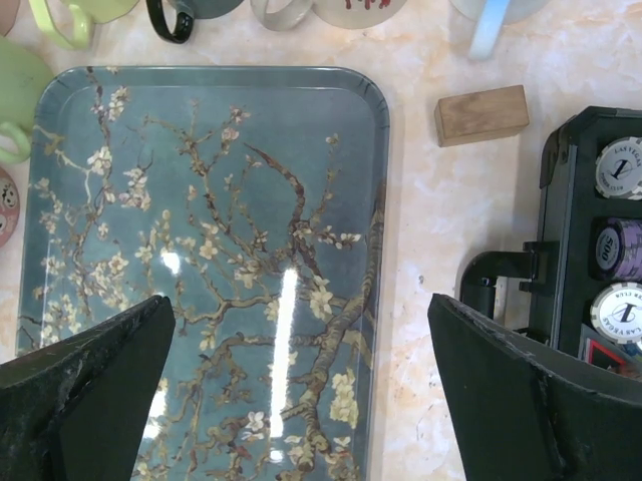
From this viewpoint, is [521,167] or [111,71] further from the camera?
[111,71]

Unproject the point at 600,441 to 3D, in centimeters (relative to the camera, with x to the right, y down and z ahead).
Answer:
(4.1, 3.0, 6.4)

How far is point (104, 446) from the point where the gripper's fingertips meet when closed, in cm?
7.1

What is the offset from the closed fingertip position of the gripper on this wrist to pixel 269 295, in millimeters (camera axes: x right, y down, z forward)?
(-35, 23, 205)

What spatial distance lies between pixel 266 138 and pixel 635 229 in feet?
0.871

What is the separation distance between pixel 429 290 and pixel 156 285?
0.744ft

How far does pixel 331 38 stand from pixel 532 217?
217 mm

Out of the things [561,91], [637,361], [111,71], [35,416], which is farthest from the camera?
[111,71]

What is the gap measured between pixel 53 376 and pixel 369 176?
294mm

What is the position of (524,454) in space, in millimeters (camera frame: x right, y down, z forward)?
(40, 42, 86)

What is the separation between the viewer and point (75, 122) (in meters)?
0.384

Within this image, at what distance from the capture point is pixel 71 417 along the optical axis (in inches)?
3.31

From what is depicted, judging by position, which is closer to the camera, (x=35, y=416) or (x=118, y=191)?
(x=35, y=416)

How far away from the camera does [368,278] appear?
1.119 feet

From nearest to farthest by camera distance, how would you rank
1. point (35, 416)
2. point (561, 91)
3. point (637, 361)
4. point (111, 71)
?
point (35, 416) → point (637, 361) → point (561, 91) → point (111, 71)

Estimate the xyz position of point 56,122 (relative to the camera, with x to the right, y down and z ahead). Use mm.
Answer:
(-239, -106, 384)

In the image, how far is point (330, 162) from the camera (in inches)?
13.88

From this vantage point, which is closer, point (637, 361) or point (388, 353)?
point (637, 361)

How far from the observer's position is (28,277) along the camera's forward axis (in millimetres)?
376

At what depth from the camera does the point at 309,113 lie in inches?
14.04

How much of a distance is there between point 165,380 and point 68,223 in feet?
0.538

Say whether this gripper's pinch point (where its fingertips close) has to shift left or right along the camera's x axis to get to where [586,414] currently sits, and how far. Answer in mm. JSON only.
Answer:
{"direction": "right", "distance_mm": 48}

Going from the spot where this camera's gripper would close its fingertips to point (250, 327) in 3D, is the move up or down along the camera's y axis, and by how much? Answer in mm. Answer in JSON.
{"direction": "down", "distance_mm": 50}

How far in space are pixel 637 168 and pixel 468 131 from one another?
4.16 inches

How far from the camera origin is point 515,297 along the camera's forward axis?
328mm

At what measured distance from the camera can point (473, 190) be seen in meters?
0.343

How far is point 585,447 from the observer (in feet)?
0.220
